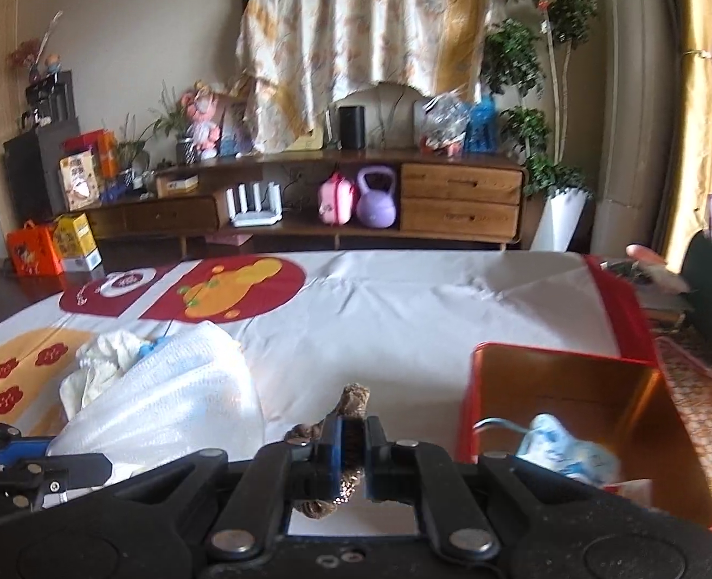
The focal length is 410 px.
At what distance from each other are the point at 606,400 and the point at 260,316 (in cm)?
39.6

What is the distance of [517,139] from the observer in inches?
61.17

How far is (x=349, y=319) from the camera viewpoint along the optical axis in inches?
18.63

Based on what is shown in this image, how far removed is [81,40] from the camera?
1684 millimetres

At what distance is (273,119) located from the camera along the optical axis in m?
1.739

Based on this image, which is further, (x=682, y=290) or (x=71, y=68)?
(x=71, y=68)

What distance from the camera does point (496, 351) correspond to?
0.315 m

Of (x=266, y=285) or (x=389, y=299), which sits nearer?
(x=389, y=299)

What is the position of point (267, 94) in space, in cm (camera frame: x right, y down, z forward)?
(-39.3, -89.0, 165.0)

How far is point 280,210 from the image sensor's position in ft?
6.023

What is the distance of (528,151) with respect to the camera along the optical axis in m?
1.538

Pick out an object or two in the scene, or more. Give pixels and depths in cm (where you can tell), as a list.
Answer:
- tall leafy plant [530, 85]: 140.3 cm
- long low wooden sideboard [371, 160]: 159.6 cm
- patterned cream cloth [363, 31]: 149.2 cm
- white pot [562, 221]: 153.8 cm
- brown cord [354, 400]
- pale back wall [146, 42]: 169.2 cm

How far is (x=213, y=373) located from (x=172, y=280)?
478 mm

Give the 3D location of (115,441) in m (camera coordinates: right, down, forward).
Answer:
(-0.111, 0.067, 0.153)

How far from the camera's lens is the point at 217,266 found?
633 mm

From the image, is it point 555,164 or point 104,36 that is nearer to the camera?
point 555,164

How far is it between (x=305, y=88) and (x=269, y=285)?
138.8cm

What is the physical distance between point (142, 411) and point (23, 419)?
316mm
